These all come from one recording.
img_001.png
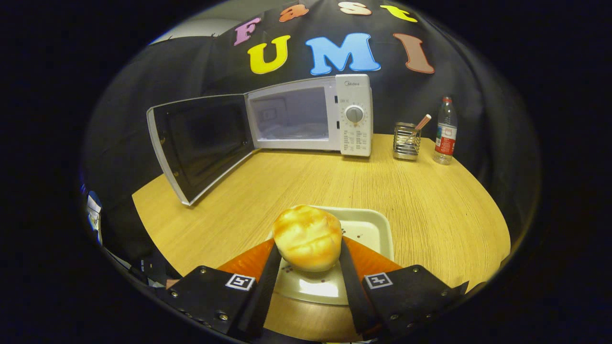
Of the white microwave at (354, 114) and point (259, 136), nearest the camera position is the white microwave at (354, 114).
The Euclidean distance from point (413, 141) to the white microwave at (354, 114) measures 191 mm.
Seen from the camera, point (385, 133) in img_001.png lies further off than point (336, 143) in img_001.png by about 219 mm.
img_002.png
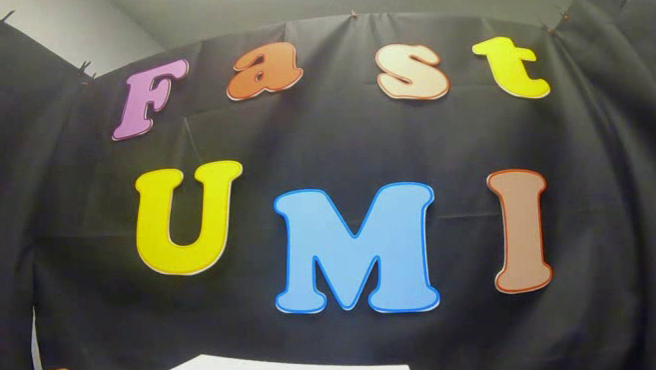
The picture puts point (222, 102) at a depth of 842 mm.
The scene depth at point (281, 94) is 818 mm.
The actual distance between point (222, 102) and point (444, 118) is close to 569 mm.
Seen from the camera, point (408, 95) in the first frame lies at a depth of 496 mm.
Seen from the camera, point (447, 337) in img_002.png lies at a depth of 547 mm.
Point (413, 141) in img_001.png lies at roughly 358 mm from the camera.
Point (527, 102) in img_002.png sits 718 mm from the camera.
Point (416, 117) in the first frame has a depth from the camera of 539 mm.
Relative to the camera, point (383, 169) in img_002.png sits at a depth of 690 mm.
